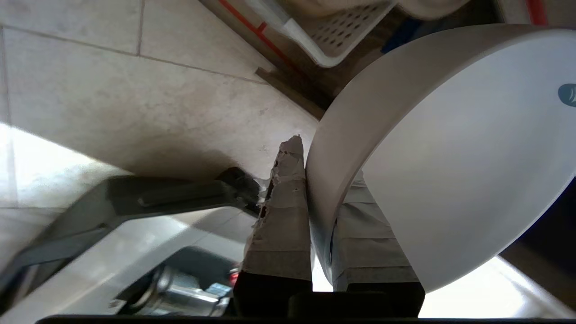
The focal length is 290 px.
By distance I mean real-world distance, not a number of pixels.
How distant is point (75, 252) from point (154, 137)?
26.5 cm

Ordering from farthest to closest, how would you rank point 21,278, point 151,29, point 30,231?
point 30,231 → point 151,29 → point 21,278

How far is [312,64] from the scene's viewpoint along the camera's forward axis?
0.598 m

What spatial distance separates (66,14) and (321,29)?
40.4 cm

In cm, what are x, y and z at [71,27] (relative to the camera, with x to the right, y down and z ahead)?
(-35.3, -22.5, 47.0)

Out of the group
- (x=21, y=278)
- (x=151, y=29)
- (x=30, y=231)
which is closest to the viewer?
(x=21, y=278)

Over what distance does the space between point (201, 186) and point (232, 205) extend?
63mm

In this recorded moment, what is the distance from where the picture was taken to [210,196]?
0.464 meters

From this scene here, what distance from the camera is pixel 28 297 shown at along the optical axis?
16.19 inches

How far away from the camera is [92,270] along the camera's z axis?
423 mm

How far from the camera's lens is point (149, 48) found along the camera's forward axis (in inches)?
20.86

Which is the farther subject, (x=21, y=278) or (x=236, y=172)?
(x=236, y=172)

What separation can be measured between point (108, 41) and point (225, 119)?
0.840 ft

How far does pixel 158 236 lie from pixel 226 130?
302 millimetres

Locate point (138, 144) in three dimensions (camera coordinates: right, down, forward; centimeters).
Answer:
(-30.9, -4.4, 59.9)

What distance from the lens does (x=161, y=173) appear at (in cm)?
64.9

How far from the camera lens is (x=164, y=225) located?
0.434 metres

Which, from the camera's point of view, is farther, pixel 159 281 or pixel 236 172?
pixel 236 172

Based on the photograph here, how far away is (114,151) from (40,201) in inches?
6.68

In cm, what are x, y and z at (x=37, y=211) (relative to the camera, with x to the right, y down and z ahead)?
(-49.9, 9.0, 57.5)

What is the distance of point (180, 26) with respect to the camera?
53.2cm

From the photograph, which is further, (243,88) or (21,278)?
(243,88)

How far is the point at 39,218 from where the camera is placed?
583mm
